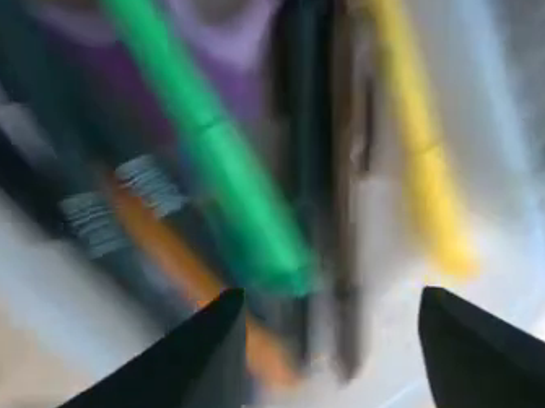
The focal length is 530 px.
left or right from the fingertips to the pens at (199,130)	Left
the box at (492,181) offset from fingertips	6cm to the right, 0cm up and 9cm forward
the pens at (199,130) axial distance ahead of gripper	4cm
